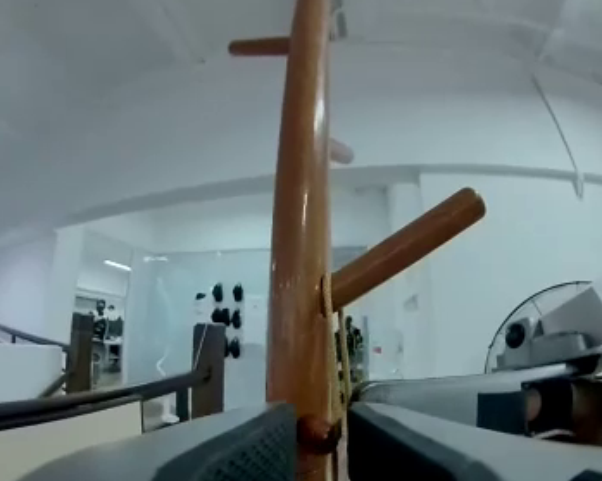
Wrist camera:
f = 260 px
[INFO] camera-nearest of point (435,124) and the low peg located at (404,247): low peg located at (404,247)
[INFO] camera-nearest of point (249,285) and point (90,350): point (90,350)
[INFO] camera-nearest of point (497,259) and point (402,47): point (497,259)
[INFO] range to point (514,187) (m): 1.23
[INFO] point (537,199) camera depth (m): 1.18
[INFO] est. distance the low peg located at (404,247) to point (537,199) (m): 1.70
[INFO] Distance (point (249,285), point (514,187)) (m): 3.06
